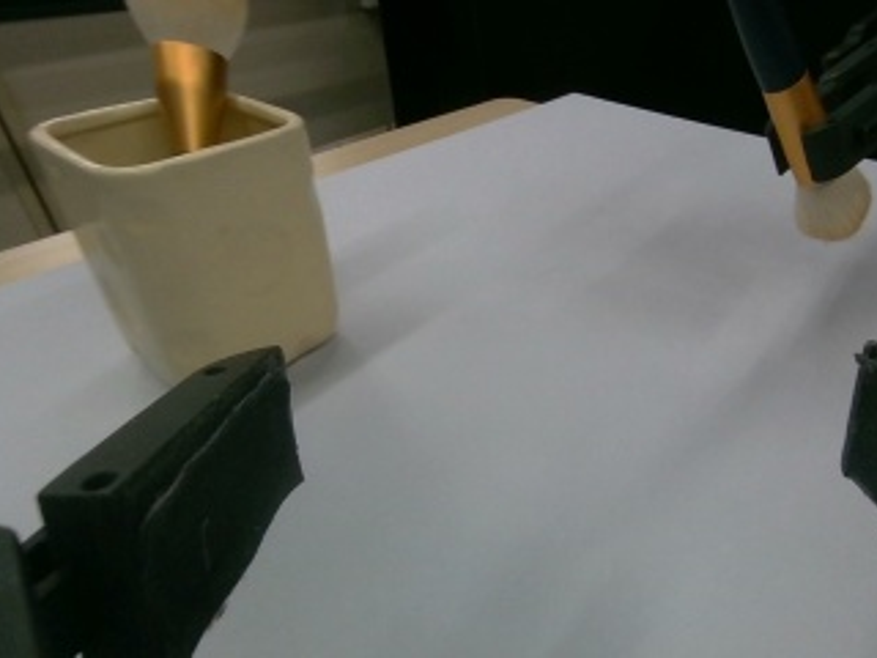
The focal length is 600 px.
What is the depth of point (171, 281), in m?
0.220
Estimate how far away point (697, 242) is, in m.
0.390
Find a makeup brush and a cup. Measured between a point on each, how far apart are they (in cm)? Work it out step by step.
Makeup brush: at (834, 201), depth ~ 24.6 cm
Cup: at (195, 223), depth ~ 21.4 cm
Offset across the image ~ 24.9 cm
Depth offset = 24.6 - 21.4 = 3.2 cm
Distance = sqrt(offset across the image**2 + depth offset**2) = sqrt(24.9**2 + 3.2**2) = 25.1 cm
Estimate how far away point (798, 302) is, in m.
0.334
